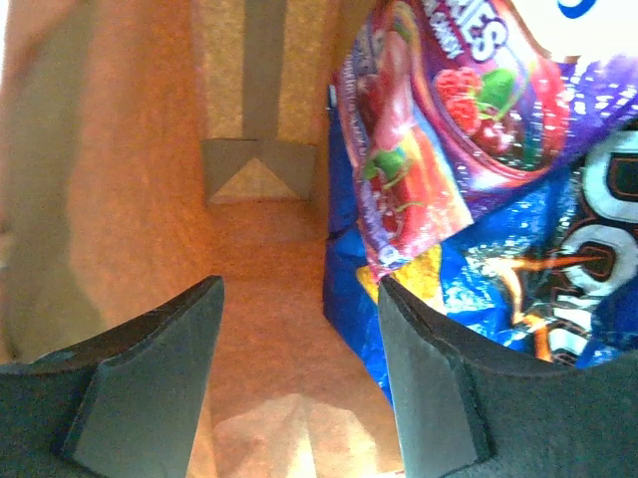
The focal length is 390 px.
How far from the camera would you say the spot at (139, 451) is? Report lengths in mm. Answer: 80 millimeters
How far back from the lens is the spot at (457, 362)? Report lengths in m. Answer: 0.071 meters
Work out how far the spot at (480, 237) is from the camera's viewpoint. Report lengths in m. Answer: 0.156 meters
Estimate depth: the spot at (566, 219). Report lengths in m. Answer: 0.133 meters
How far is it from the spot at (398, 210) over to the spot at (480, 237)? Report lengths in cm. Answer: 3.5 centimeters
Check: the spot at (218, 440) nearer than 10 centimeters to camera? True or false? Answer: false
